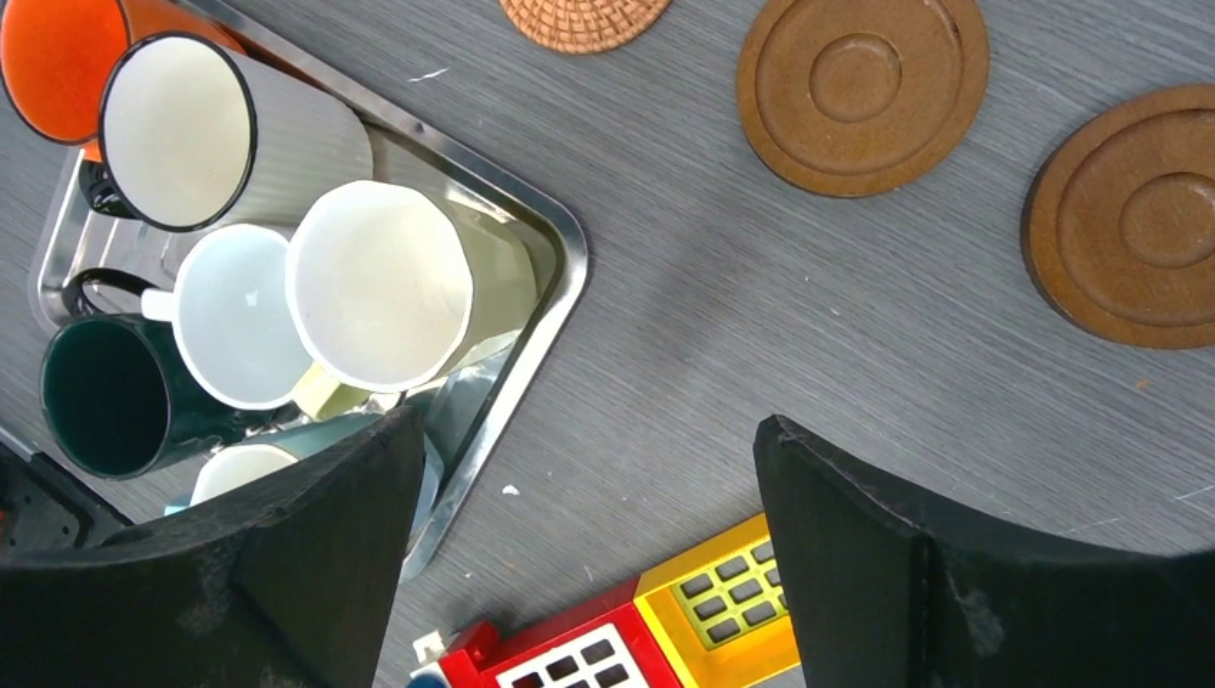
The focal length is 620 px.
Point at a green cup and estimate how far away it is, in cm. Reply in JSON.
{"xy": [136, 419], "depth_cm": 36.0}
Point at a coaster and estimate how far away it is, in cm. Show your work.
Position in the image: (863, 70)
Endpoints: (738, 98), (982, 98)
Size in pixels = 982 - 738 = 244 px
Actual size ≈ 10.7 cm
Depth = focal length × actual size / size in pixels = 620 × 10.7 / 244 = 27.2 cm
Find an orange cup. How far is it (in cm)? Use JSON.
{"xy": [65, 36], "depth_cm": 31.2}
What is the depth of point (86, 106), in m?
0.32
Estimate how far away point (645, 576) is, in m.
0.33
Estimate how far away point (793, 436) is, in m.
0.12
